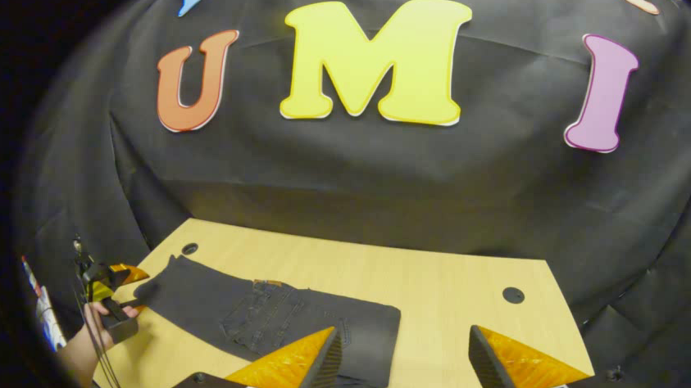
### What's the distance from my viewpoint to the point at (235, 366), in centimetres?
34.1

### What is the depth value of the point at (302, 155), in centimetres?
51.8

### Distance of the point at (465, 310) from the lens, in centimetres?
45.0

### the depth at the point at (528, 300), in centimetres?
44.7

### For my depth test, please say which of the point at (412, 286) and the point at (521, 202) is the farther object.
point at (412, 286)

